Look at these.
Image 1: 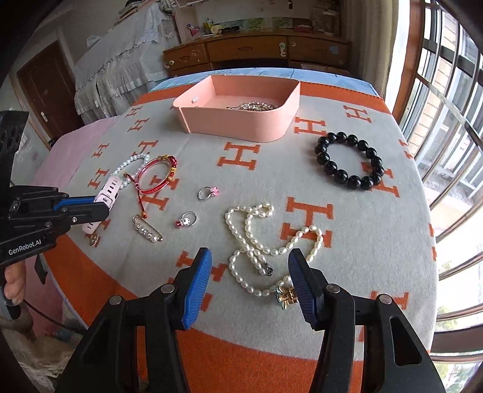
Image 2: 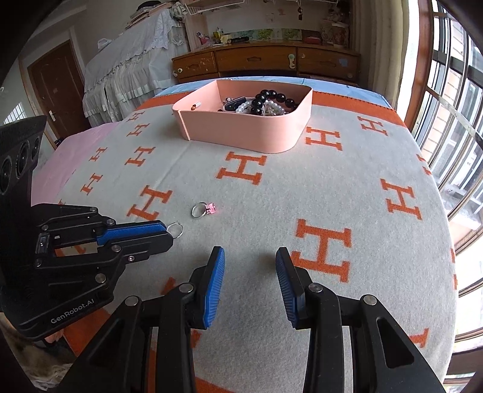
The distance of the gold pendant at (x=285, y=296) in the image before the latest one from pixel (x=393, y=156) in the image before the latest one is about 9.3 inches.
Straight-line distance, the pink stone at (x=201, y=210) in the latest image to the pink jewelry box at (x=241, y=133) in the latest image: 3.6 inches.
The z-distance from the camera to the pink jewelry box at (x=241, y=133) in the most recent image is 7.3 inches.
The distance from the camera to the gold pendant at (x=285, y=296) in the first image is 4.9 inches.
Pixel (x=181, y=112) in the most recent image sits 7.7 inches from the camera.
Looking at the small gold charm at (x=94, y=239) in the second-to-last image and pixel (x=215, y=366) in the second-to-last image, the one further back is the small gold charm at (x=94, y=239) in the second-to-last image.
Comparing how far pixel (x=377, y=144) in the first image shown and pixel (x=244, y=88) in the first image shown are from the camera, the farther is pixel (x=244, y=88) in the first image shown.
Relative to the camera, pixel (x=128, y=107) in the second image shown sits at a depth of 48.1 inches.
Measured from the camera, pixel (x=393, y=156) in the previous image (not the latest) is 7.6 inches away.
